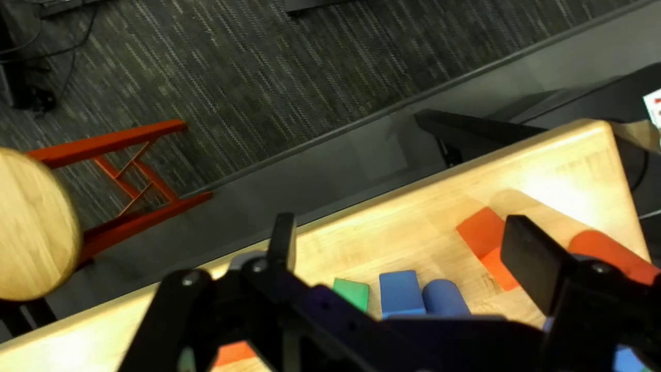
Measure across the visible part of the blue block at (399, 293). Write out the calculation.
Physical size ≈ 3.5 cm
Opposite edges: (381, 296), (420, 291)
Size in pixels = √((420 − 381)² + (296 − 291)²) = 39 px
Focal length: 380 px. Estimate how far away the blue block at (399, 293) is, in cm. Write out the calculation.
Depth = focal length × physical size ÷ size in pixels = 380 × 3.5 ÷ 39 = 34.1 cm
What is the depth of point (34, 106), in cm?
136.9
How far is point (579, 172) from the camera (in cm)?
35.7
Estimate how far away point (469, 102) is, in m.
1.381
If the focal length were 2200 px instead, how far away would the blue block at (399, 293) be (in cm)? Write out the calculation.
Depth = focal length × physical size ÷ size in pixels = 2200 × 3.5 ÷ 39 = 197.4 cm
